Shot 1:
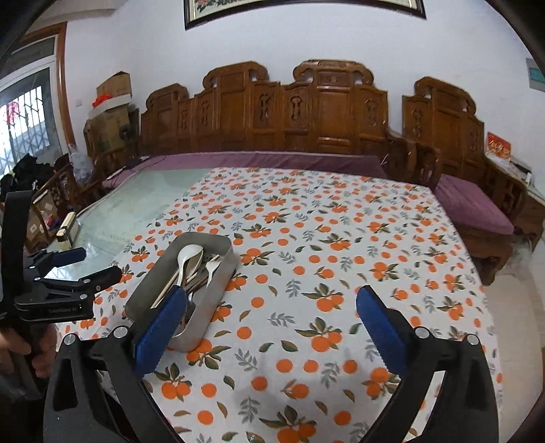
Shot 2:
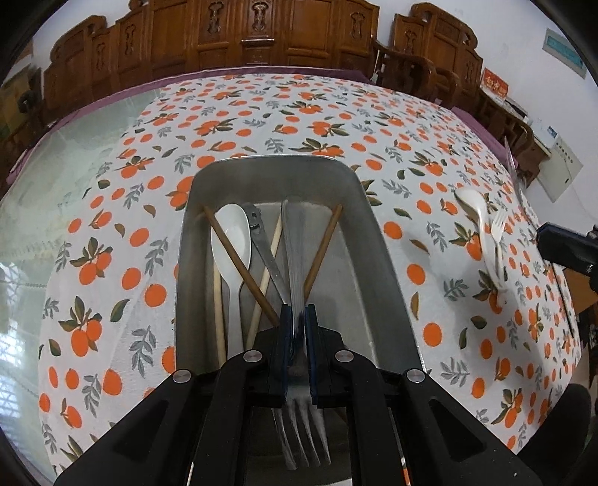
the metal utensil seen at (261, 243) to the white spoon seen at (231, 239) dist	1 in
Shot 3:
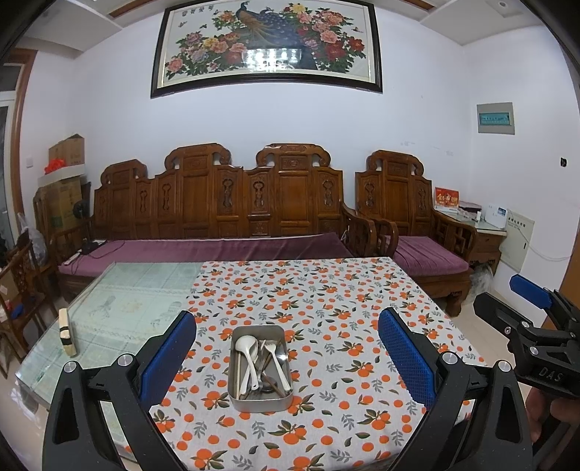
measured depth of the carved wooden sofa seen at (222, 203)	61 in
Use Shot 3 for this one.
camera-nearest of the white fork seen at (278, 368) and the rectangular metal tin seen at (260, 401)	the rectangular metal tin
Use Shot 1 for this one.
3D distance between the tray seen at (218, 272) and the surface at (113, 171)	72 in
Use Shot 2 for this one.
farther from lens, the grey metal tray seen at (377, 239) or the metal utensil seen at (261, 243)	the metal utensil
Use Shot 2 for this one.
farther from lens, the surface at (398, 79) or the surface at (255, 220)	the surface at (398, 79)
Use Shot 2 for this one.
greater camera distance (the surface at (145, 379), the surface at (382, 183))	the surface at (382, 183)
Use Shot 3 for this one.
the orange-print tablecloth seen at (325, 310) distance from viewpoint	25 in
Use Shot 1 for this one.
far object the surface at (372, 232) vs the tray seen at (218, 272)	the surface at (372, 232)
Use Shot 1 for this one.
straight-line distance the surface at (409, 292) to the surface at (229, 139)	57 in
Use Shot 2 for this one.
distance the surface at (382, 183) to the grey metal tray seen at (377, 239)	5 in
